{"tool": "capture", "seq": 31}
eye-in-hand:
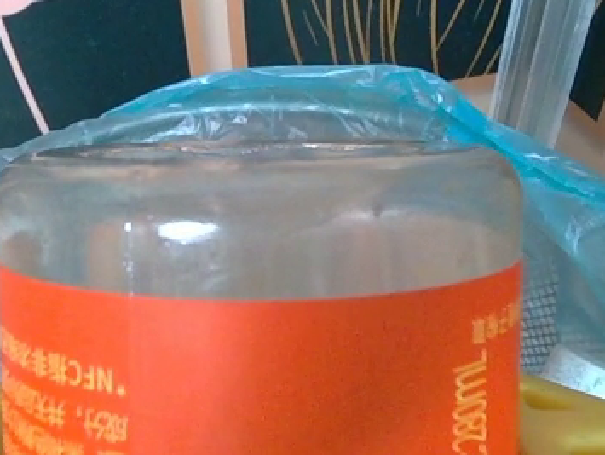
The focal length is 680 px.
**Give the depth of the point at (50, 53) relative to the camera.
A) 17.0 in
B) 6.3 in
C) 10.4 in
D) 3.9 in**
A

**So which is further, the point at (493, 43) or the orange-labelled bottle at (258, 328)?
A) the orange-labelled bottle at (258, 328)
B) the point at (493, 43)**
B

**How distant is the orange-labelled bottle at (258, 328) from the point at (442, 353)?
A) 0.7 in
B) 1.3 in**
A

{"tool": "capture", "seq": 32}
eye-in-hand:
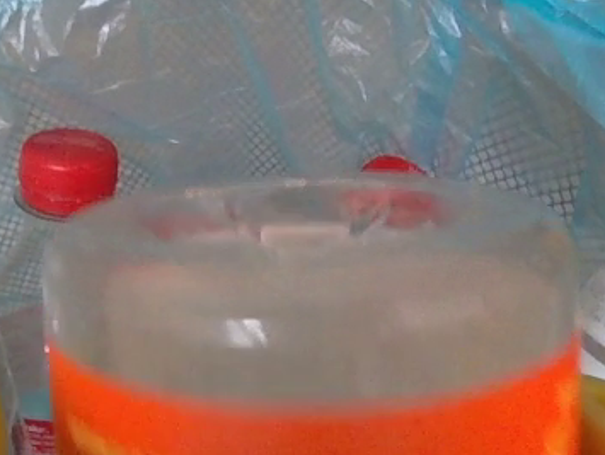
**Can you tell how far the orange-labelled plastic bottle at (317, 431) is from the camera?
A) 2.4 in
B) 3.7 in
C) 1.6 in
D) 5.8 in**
A

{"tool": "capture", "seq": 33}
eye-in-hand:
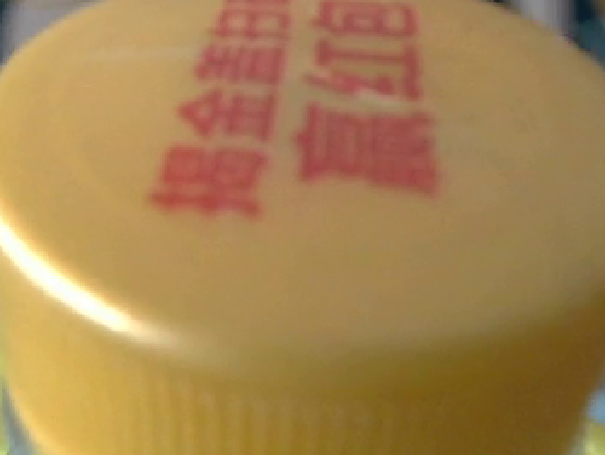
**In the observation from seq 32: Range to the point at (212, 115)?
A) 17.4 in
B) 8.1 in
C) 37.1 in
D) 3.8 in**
B

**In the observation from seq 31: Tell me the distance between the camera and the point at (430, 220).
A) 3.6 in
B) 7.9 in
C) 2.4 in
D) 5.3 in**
C

